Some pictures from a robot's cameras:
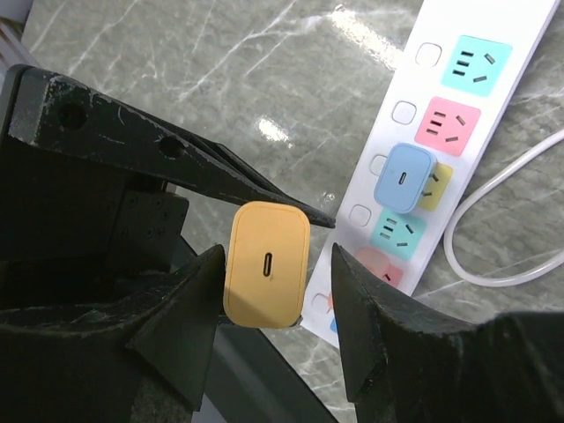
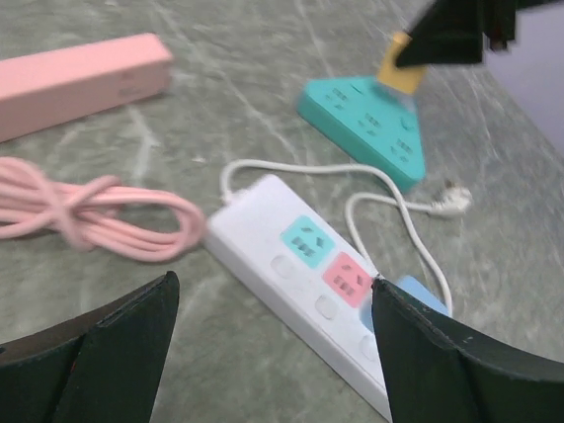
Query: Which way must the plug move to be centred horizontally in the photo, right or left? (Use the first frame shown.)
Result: left
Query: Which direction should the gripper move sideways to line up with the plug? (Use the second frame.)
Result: right
